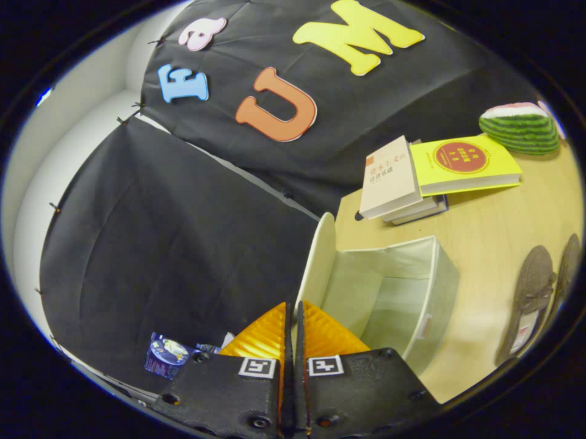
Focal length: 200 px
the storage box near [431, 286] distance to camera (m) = 0.175
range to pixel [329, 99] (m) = 0.536
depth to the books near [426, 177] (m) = 0.344
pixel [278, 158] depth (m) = 0.851
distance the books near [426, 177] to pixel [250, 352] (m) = 0.448
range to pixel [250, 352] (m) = 0.069
